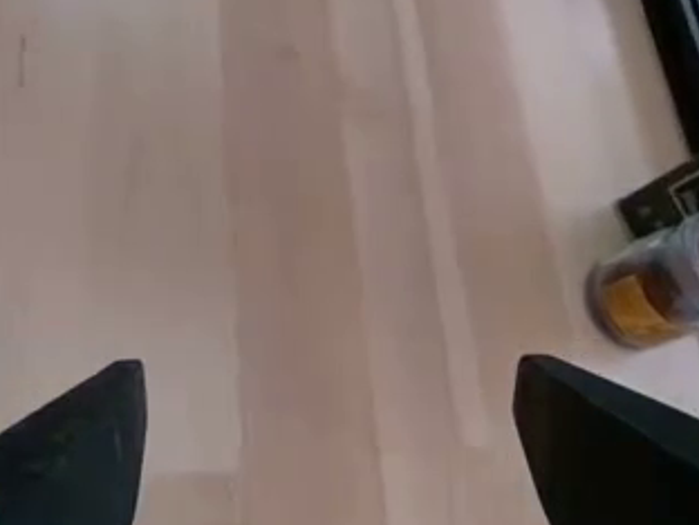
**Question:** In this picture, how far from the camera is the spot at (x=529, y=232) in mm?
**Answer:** From where the picture was taken, the spot at (x=529, y=232) is about 315mm away.

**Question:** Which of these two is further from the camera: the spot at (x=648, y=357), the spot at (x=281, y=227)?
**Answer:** Between the spot at (x=648, y=357) and the spot at (x=281, y=227), the more distant from the lens is the spot at (x=648, y=357).

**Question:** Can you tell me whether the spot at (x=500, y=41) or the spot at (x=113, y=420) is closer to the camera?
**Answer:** In the comparison between the spot at (x=500, y=41) and the spot at (x=113, y=420), the closer to the camera is the spot at (x=113, y=420).

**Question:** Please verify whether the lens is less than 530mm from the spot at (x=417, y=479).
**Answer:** Yep.

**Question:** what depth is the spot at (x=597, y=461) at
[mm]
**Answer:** Seen from the camera, the spot at (x=597, y=461) lies at a depth of 88mm.

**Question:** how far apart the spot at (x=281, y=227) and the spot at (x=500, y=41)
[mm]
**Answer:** The spot at (x=281, y=227) and the spot at (x=500, y=41) sit about 161mm from each other.

